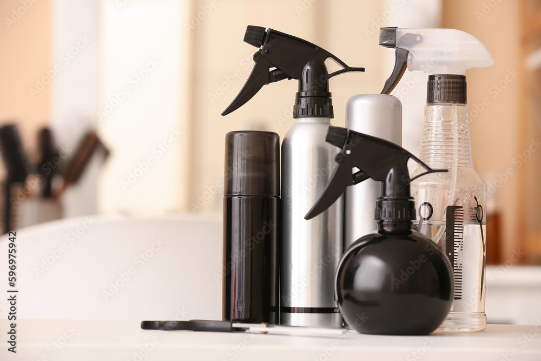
> Is the black bottle cap at pixel [252, 163] small enough across to fit a 8.5 cm opening?
yes
> What would a ruler say the clear plastic spray bottle at pixel [451, 153] is, lengthwise?
27.5 cm
> Looking at this picture, how long is the black spherical spray bottle at pixel [391, 253]?
17.2 cm
